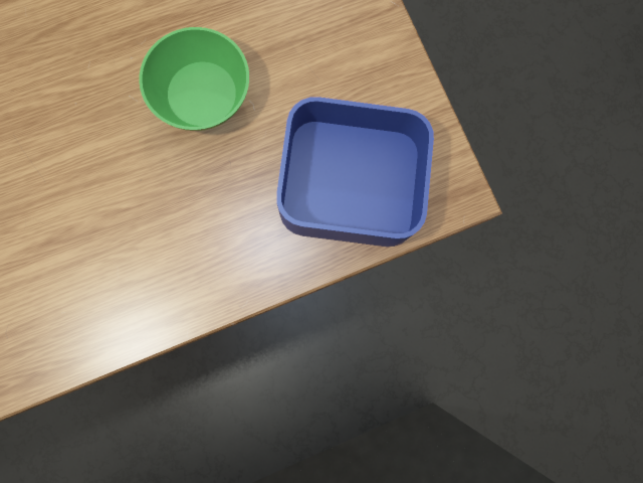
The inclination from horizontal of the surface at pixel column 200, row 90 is 0°.
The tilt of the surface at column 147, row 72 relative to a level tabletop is 70°.
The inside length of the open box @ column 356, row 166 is 11.0 cm.
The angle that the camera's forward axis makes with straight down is 9°.
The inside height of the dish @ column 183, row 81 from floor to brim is 2.9 cm.
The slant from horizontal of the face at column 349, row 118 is 90°.
